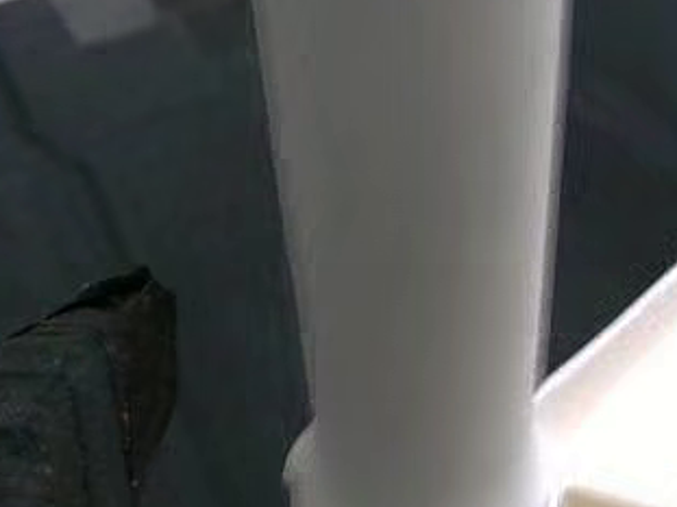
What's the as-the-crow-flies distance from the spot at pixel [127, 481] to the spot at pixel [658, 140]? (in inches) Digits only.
11.0
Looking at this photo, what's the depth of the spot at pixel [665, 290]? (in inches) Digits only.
8.8
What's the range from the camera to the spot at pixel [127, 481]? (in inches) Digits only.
3.4
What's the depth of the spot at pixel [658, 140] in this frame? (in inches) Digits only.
12.6
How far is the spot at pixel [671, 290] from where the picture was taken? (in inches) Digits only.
8.9
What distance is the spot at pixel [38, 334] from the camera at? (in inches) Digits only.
3.4
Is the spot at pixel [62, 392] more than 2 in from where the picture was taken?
Yes.
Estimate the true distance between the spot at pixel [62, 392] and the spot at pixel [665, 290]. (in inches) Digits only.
7.2
